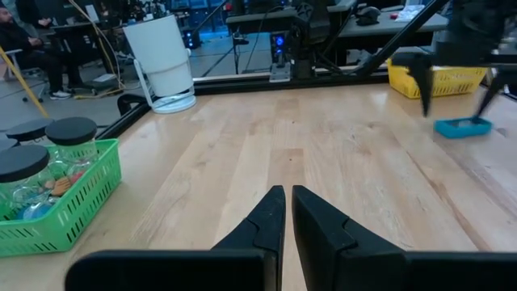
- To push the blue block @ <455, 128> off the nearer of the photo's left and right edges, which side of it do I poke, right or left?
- Left
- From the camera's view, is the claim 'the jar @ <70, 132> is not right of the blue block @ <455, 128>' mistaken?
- No
